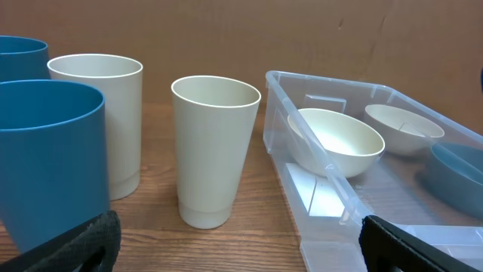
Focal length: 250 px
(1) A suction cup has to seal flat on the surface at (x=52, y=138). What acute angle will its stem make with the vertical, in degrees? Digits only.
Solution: 89
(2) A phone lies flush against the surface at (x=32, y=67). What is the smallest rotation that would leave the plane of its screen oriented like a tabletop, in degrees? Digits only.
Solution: 83
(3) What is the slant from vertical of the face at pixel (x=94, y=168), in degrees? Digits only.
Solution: 3
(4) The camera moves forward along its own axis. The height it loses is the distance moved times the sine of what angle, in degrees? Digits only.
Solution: 28
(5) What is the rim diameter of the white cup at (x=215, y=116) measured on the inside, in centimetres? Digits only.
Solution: 8.5
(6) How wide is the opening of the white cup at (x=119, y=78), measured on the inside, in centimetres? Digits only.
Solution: 8.9
